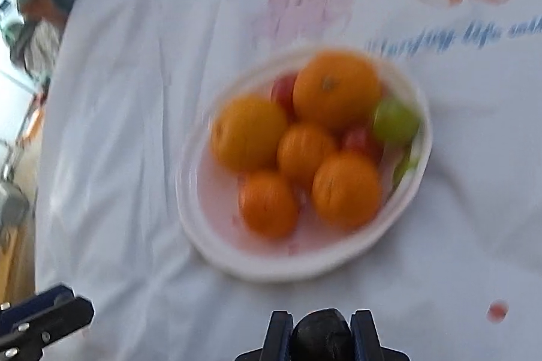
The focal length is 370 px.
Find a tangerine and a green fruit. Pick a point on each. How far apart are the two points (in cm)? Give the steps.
Tangerine: at (348, 194), depth ≈ 21.3 cm
Green fruit: at (394, 121), depth ≈ 22.0 cm
Offset across the image ≈ 5.6 cm
Depth offset = 22.0 - 21.3 = 0.7 cm
Straight-line distance = √(offset across the image² + depth offset²) = √(5.6² + 0.7²) = 5.6 cm
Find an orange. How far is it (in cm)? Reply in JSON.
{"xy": [337, 91], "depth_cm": 23.2}
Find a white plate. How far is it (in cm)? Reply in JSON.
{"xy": [208, 189], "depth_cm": 28.5}
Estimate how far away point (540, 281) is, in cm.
18.0
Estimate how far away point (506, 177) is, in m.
0.208
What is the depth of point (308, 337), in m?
0.106
